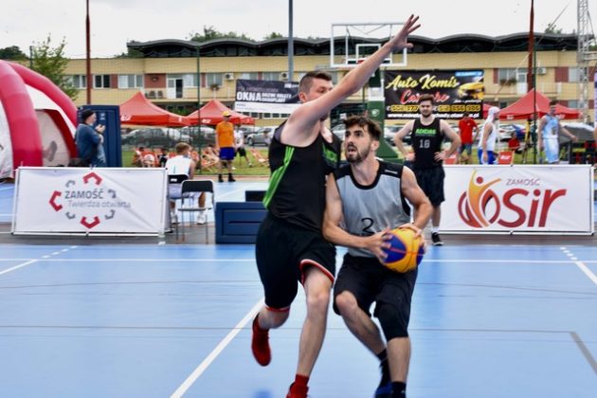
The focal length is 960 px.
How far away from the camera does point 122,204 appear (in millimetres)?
14984

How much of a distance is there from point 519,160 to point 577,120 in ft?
27.7

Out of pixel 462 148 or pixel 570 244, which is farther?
pixel 462 148

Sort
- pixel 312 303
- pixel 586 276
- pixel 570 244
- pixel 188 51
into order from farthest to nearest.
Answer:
pixel 188 51 → pixel 570 244 → pixel 586 276 → pixel 312 303

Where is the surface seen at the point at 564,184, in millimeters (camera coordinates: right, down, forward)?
(4077, -225, 14758)

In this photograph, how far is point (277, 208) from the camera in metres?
5.97

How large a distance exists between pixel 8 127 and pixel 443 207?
1529 cm

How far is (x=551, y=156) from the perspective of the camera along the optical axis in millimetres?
22344

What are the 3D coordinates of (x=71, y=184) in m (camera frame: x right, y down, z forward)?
(-3.55, -0.23, 15.04)

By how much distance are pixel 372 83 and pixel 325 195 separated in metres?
12.8

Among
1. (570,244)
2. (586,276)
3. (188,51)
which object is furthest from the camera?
(188,51)

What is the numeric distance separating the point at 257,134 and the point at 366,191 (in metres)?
53.0

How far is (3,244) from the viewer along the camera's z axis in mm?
14508

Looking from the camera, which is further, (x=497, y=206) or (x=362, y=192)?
(x=497, y=206)

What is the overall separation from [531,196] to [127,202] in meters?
6.23

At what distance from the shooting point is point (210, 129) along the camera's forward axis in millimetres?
53969

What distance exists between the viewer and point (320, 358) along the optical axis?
7.15m

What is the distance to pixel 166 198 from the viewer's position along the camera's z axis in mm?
15055

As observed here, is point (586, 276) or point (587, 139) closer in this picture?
point (586, 276)

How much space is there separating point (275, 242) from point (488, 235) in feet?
31.5

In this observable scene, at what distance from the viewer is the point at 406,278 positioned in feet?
19.7

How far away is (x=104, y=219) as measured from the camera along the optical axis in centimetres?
1512

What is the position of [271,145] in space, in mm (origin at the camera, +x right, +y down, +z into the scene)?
(-167, -332, 5957)
